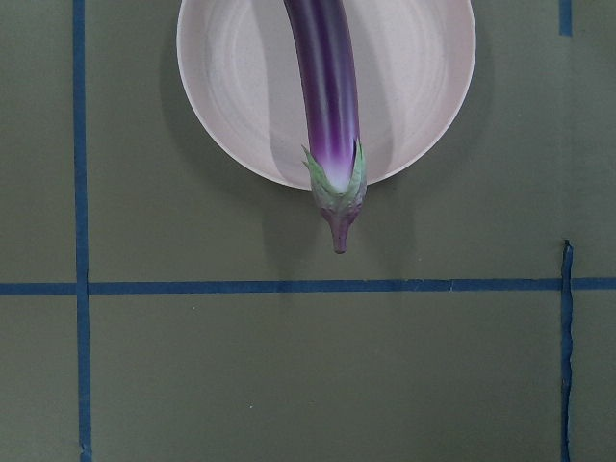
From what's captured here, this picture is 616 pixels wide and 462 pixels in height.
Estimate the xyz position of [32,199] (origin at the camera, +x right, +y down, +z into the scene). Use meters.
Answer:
(-0.232, -0.028, 0.374)

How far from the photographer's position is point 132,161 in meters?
0.373

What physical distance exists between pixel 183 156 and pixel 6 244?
0.167 meters

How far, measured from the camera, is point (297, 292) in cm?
37.4

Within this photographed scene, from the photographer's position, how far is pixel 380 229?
0.372 meters

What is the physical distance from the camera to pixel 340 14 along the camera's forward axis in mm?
326

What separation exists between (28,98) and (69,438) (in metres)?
0.289

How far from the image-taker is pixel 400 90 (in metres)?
0.364

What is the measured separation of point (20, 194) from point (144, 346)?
164mm

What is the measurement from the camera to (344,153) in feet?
1.014

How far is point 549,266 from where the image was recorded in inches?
14.61

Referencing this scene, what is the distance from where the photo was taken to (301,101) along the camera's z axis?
1.199 ft

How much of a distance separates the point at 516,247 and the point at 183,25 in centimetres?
31.8

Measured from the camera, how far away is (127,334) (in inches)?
14.80

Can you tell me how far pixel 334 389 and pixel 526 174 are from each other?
23.9 centimetres

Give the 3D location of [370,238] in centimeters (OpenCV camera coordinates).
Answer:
(5.1, 0.4, 37.2)

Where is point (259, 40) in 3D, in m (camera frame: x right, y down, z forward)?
(-0.040, -0.157, 0.364)

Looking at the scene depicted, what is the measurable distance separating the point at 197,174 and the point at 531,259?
0.938 feet
